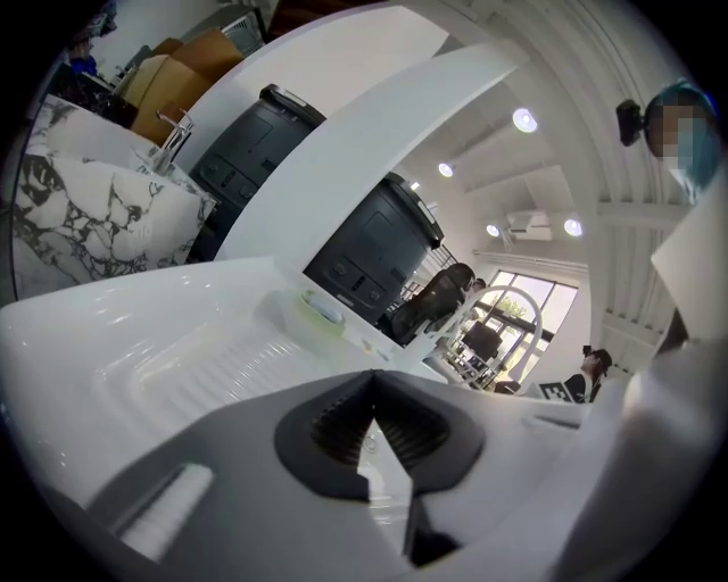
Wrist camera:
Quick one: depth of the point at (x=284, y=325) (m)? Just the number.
0.315
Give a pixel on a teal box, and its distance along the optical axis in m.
teal box not visible
